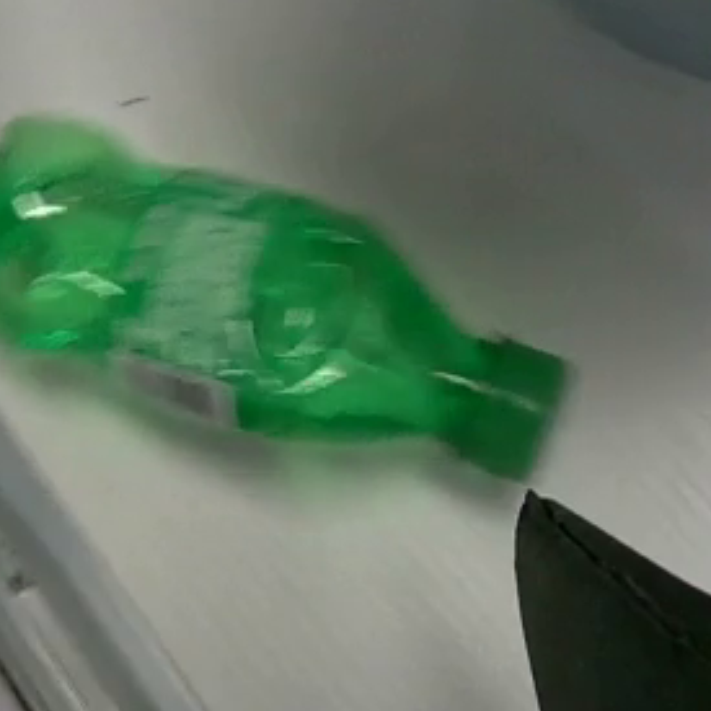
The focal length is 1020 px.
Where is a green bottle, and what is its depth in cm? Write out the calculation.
Position in the image: (233, 301)
Edge pixels: (208, 414), (281, 191)
Span in the image = sqrt((281 - 208)^2 + (414 - 191)^2) = 235 px
Real span: about 5.5 cm
Depth = focal length * real span / span in the image = 1020 * 5.5 / 235 = 23.9 cm
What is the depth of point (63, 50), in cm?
31.2
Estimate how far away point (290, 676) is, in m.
0.263
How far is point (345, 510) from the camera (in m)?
0.265
